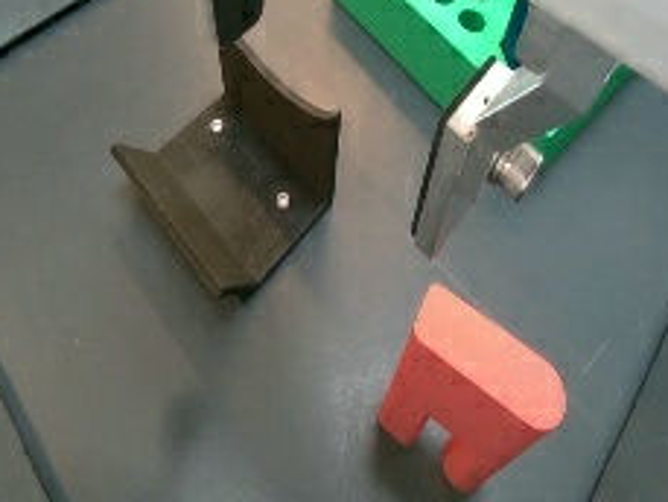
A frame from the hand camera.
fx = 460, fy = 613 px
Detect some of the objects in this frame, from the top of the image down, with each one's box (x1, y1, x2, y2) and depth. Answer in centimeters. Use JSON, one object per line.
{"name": "black plastic bracket", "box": [111, 44, 341, 295], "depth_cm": 34.6}
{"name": "red block", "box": [379, 286, 566, 493], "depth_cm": 18.3}

